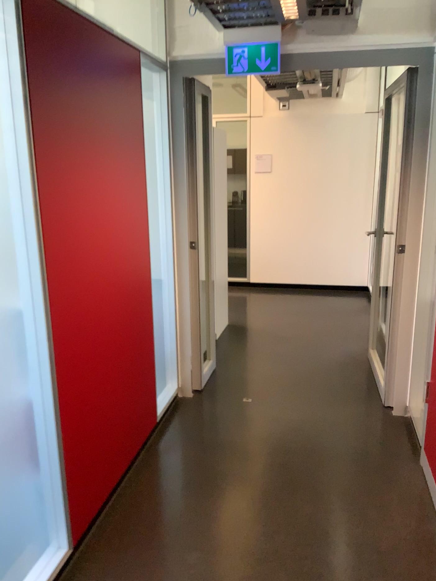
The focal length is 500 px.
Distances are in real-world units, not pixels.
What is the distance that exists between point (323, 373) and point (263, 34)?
7.93ft

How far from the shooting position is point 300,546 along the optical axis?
2.13 metres

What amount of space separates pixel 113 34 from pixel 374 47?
1.40 m

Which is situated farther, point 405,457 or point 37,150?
point 405,457

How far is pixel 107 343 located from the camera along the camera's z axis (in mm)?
2309

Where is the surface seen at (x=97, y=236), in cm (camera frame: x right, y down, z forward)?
(-53, -24, 218)

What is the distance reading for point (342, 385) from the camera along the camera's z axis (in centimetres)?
366

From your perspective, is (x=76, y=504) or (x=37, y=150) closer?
(x=37, y=150)

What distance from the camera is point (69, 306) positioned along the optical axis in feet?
6.39

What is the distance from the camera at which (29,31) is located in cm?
159

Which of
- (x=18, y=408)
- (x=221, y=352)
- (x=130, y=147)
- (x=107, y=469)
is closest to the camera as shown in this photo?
(x=18, y=408)

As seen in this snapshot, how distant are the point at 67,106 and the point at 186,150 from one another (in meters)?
1.39

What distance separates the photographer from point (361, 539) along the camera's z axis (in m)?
2.16

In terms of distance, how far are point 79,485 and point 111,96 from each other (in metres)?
1.70

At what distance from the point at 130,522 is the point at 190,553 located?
340mm

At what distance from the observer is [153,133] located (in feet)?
10.0

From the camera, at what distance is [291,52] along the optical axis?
9.27 ft

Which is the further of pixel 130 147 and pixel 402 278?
pixel 402 278

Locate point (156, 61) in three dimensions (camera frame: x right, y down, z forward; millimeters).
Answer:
(-374, -1378, 2991)

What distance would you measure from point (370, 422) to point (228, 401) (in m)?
0.94

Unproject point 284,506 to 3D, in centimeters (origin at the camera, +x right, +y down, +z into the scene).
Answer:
(31, 102, 237)

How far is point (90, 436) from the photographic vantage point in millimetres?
2154

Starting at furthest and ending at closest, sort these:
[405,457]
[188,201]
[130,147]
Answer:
1. [188,201]
2. [405,457]
3. [130,147]
